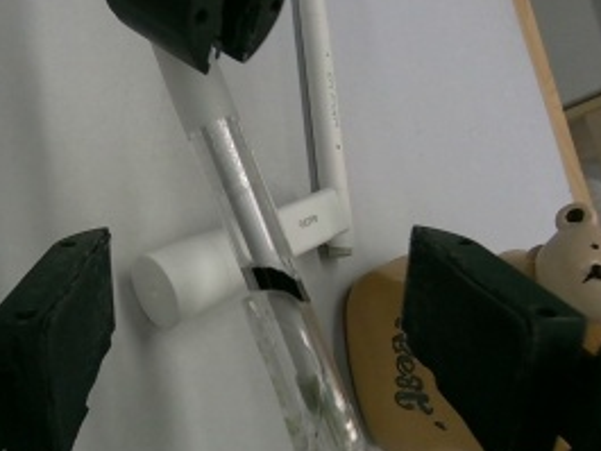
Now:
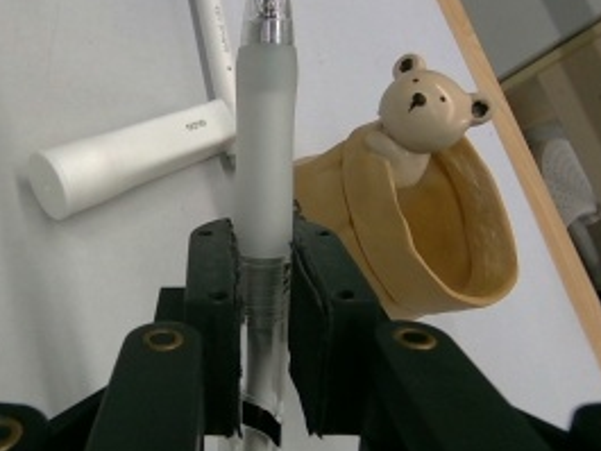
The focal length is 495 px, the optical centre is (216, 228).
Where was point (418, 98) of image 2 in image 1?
[597, 270]
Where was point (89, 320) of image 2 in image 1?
[181, 437]
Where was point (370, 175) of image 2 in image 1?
hidden
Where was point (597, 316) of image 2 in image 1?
out of view
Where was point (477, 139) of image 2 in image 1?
hidden
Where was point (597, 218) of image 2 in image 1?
out of view
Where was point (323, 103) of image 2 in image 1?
[418, 179]
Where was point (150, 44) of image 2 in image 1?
[258, 110]
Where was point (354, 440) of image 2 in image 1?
out of view
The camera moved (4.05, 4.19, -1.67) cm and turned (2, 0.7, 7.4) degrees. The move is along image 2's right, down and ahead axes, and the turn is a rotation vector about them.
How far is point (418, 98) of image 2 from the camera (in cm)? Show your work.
In image 1: (597, 270)
Lens distortion: small
Corrected for the turn = (597, 270) rotated by (-2, -0.7, -7.4) degrees = (591, 238)
Disparity in x = 591 - 418 = 173 px
Pixels from centre = 591 - 216 = 375 px
Depth = (focal length * move right - pixels from centre * move ahead) / disparity = (495 * 4.05 - 375 * (-1.67)) / 173 = (2004.75 - (-626.25)) / 173 = 2631 / 173 = 15.2 cm
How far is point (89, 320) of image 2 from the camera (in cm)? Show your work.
In image 1: (181, 437)
Lens distortion: small
Corrected for the turn = (181, 437) rotated by (-2, -0.7, -7.4) degrees = (203, 461)
Disparity in y = 461 - 320 = 141 px
Pixels from centre = 461 - 228 = 233 px
Depth = (focal length * move down - pixels from centre * move ahead) / disparity = (495 * 4.19 - 233 * (-1.67)) / 141 = (2074.05 - (-389.11)) / 141 = 2463.16 / 141 = 17.5 cm
